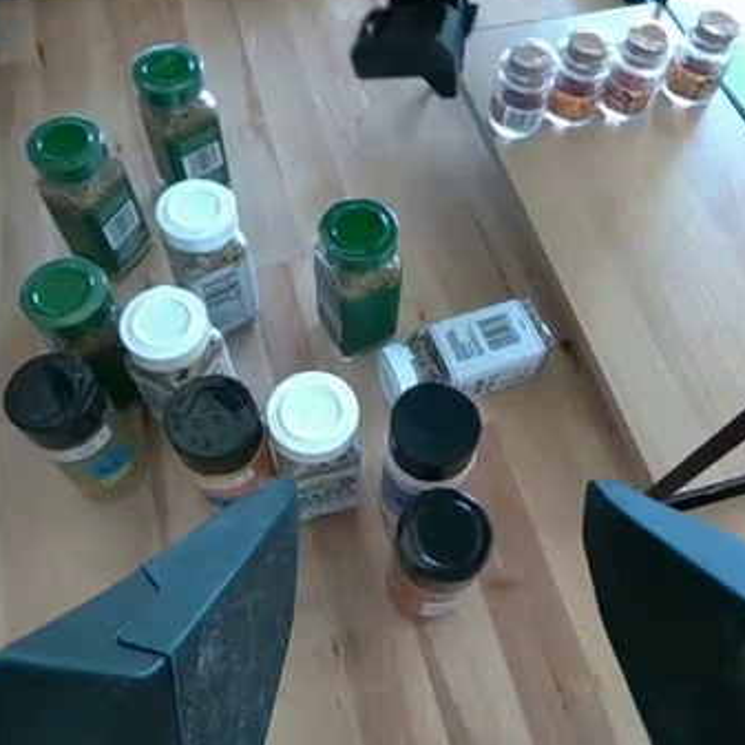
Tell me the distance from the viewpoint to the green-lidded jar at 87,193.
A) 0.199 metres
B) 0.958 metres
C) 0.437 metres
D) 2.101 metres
C

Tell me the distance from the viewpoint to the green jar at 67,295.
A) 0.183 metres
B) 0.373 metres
B

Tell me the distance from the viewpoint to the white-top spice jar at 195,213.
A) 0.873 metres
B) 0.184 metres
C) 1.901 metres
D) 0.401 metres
D

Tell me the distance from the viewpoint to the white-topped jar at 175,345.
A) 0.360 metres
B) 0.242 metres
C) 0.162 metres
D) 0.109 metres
A

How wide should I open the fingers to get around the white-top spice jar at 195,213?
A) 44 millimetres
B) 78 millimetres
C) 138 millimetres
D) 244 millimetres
A

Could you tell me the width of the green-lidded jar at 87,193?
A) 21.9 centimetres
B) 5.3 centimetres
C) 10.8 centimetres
B

